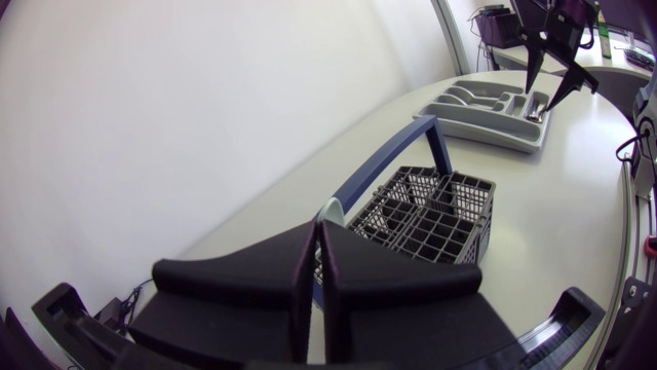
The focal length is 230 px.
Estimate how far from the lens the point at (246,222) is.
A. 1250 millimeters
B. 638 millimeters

B. 638 millimeters

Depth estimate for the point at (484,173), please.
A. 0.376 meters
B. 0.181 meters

A. 0.376 meters

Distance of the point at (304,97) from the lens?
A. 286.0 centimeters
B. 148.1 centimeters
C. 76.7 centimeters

C. 76.7 centimeters

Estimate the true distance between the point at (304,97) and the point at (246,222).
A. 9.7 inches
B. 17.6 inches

B. 17.6 inches

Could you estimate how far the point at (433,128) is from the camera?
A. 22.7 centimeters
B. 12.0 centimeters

A. 22.7 centimeters

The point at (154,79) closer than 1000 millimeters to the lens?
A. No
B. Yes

B. Yes

